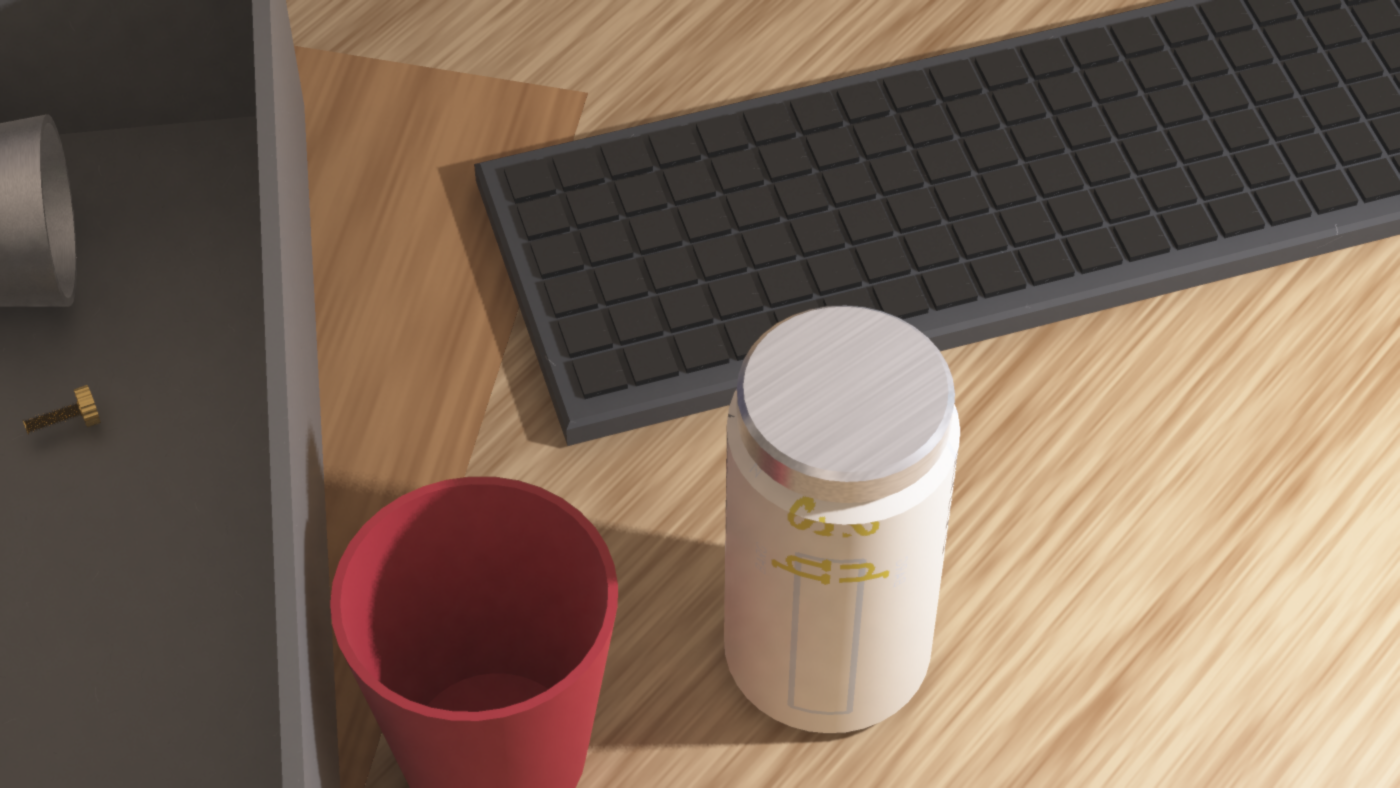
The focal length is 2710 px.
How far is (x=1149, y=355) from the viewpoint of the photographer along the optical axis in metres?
0.993

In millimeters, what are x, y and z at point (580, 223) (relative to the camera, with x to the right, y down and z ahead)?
(-44, -63, 1008)

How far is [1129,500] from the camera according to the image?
95.6 centimetres

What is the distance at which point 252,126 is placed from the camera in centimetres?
105.5

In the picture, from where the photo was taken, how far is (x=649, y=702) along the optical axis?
2.979 feet

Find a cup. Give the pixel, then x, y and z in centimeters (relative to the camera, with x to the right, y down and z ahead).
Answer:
(479, 631), at (-7.3, 7.8, 89.3)

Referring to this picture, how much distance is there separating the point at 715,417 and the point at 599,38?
0.192 metres

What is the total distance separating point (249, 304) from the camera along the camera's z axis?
1003 mm

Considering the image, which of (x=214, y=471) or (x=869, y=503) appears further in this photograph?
(x=214, y=471)

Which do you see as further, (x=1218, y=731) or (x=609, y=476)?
(x=609, y=476)

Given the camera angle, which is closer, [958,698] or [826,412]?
[826,412]

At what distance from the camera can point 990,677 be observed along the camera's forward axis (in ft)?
2.997

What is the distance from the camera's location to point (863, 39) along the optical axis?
3.565 feet

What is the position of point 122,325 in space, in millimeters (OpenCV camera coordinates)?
(-212, -25, 997)

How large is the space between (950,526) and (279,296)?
0.251 meters

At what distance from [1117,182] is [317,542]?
1.097 ft

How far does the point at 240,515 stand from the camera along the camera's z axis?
94.8cm

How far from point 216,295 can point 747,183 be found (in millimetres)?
202

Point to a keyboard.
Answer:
[951,194]
